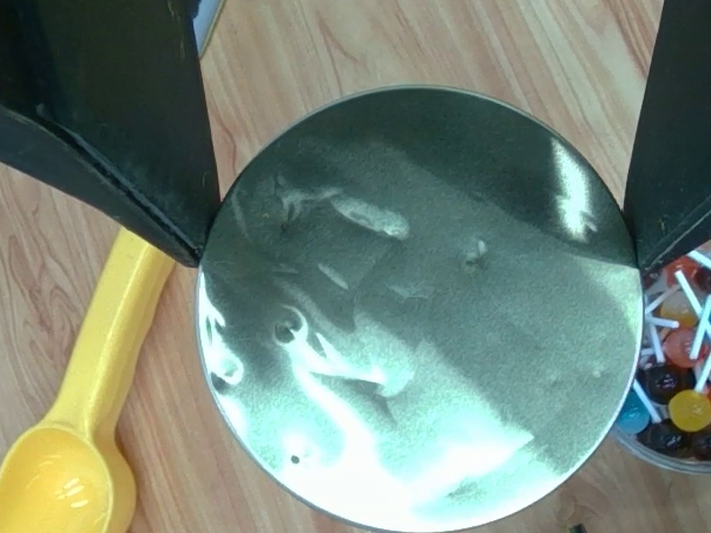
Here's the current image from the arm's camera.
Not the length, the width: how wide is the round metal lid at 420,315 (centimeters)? 7.8
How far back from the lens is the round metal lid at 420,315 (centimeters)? 13.3
